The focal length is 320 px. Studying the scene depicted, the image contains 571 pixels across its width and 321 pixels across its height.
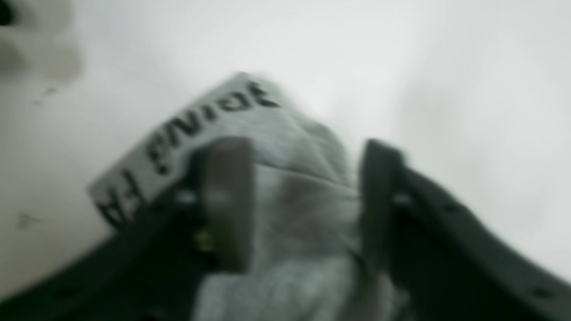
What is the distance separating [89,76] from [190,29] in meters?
0.10

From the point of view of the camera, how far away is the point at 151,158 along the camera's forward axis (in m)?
0.26

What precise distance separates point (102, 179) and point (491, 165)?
0.978 feet

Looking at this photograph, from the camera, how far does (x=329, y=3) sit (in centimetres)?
28.8

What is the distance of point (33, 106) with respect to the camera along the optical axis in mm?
306

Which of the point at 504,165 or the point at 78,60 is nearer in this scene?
the point at 504,165

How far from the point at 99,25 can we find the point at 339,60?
0.23m

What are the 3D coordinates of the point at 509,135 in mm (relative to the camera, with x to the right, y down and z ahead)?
(164, -18, 227)

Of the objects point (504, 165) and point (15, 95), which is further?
point (15, 95)

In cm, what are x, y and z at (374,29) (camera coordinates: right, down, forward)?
(7.5, -11.0, 27.3)

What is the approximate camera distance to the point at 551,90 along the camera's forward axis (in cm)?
23.2

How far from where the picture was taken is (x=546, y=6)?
25.4cm

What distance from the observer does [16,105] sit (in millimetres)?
310

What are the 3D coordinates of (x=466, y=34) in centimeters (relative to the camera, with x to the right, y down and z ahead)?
(14.7, -10.2, 25.8)

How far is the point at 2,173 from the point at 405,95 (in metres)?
0.35

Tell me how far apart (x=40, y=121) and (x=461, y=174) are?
353mm

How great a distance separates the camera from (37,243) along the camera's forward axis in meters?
0.27

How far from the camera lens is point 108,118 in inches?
11.34

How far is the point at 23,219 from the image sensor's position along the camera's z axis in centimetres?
27.8

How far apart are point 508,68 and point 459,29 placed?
5.0cm
